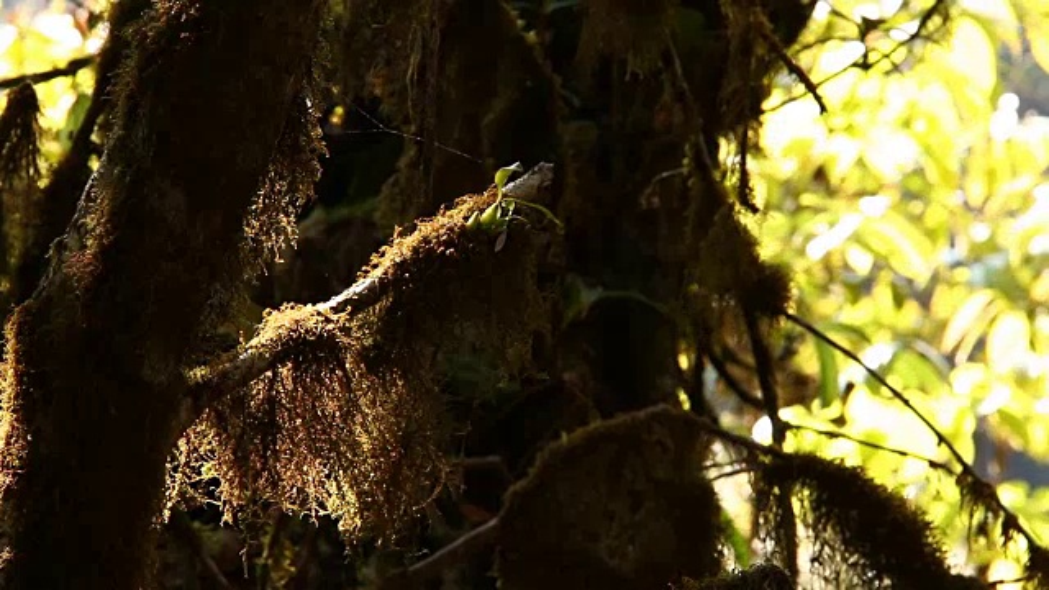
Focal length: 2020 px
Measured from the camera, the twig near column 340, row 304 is 197 centimetres away.
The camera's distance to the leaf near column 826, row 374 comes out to 344 centimetres.
